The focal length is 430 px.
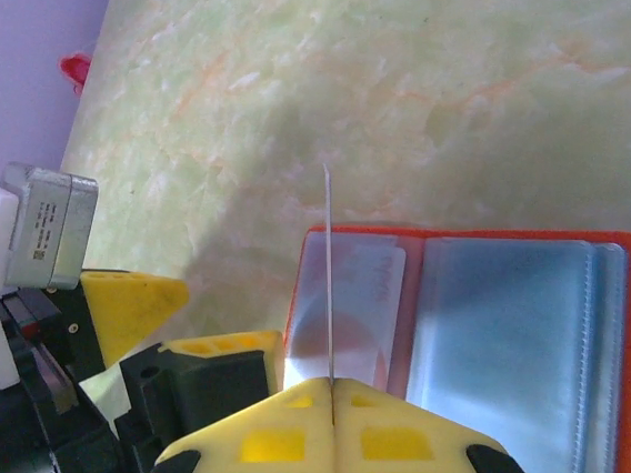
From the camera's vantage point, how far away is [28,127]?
54.0 cm

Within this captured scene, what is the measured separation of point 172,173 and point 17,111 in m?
0.341

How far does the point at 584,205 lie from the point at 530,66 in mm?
62

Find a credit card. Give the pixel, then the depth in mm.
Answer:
(366, 290), 186 mm

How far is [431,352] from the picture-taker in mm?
159

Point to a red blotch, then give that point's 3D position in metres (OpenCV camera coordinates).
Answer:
(74, 69), at (-0.311, -0.216, 0.560)

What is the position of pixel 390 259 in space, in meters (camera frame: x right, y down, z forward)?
(0.031, 0.009, 0.180)

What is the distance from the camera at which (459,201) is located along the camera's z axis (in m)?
0.178

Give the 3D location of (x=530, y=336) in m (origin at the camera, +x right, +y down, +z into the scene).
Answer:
(0.069, 0.032, 0.137)

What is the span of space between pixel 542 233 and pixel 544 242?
0.56 inches

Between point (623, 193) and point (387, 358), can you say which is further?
point (387, 358)

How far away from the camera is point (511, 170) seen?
0.547ft

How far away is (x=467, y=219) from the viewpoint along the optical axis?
175mm

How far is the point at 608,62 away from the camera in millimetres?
151

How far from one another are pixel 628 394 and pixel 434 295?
65 mm

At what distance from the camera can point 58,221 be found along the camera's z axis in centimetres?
15.7

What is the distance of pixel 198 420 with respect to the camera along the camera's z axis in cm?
15.0

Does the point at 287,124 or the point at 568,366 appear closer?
the point at 568,366

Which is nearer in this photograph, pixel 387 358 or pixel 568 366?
pixel 568 366
